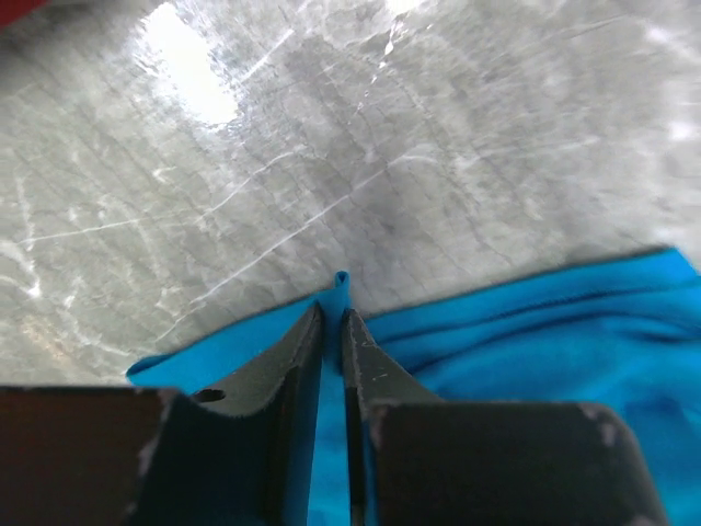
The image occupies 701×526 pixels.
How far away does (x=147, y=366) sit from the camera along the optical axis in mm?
171

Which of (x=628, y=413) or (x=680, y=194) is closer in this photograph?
(x=680, y=194)

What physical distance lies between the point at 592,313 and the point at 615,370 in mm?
25

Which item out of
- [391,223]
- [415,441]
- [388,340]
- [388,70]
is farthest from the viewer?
[388,340]

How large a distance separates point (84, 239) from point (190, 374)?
0.063 metres

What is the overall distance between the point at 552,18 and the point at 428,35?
0.035 metres

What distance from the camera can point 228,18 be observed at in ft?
0.383

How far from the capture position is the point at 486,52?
4.81 inches

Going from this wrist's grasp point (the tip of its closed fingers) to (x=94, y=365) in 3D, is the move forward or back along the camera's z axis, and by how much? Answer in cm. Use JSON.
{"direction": "forward", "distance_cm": 2.2}

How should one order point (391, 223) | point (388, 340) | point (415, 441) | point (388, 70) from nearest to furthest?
point (415, 441) < point (388, 70) < point (391, 223) < point (388, 340)

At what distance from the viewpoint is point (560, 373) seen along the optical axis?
0.546 ft

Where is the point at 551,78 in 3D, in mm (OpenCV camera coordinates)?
(60, -55, 126)

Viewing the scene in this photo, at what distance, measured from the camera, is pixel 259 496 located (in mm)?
67

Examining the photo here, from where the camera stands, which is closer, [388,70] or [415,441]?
[415,441]

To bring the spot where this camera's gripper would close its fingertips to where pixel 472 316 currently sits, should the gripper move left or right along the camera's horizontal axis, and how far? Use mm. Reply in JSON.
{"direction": "right", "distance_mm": 53}

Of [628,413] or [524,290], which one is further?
[628,413]

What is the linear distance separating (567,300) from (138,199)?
15.6 centimetres

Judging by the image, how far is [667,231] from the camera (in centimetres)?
14.9

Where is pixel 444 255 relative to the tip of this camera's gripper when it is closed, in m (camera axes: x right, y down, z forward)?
(0.040, -0.021, 0.003)

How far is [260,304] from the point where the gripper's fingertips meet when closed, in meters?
0.029

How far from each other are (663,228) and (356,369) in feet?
0.420

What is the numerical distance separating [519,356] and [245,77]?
138 millimetres

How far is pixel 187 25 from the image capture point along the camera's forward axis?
0.385 ft

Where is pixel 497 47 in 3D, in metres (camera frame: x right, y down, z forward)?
(0.043, -0.062, 0.122)

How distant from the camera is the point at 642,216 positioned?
0.147 meters

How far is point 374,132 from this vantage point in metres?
0.132

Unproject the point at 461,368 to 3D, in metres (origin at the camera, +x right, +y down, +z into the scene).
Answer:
(0.044, 0.040, 0.168)
